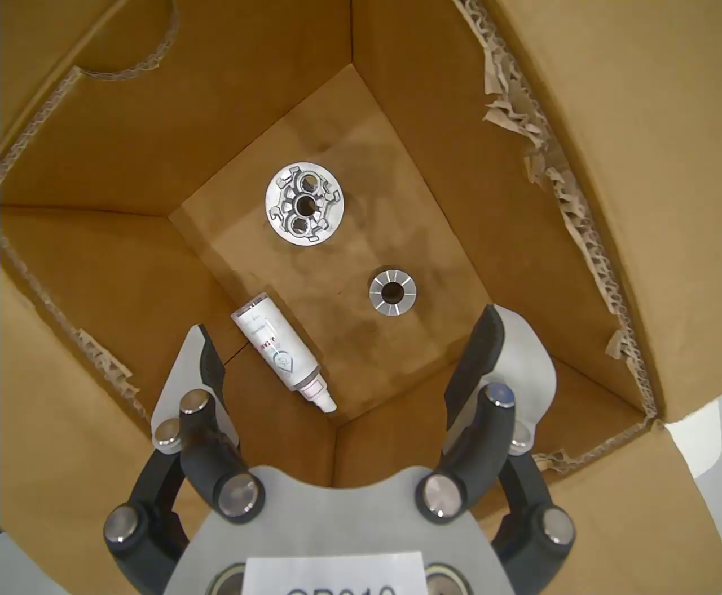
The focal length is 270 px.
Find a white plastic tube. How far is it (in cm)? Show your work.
Location: (280, 351)
Endpoints: (247, 303), (330, 412)
Apparent span = sqrt((330 - 247)^2 + (412 - 303)^2) = 137 px
Actual span ≈ 13.8 cm
Depth = focal length * actual span / apparent span = 270 * 13.8 / 137 = 27.2 cm
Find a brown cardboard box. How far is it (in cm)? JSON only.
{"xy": [113, 265], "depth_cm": 17.8}
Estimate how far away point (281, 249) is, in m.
0.27
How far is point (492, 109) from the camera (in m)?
0.11
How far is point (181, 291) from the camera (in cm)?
22.4
